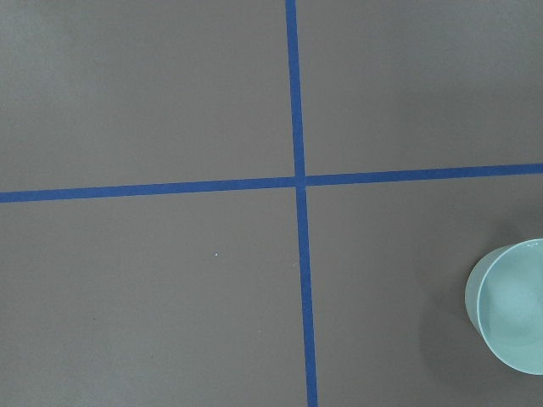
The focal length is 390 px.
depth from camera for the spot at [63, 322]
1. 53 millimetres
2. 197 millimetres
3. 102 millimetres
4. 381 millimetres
4
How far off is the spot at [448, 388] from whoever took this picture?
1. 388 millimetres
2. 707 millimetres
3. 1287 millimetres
1
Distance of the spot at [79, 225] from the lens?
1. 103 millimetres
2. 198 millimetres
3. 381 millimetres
3
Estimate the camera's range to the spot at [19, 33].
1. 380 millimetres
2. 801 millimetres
1
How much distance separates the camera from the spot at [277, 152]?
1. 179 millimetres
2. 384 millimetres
2
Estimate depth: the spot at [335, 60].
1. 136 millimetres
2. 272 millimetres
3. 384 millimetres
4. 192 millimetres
3
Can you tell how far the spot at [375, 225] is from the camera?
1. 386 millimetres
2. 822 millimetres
1
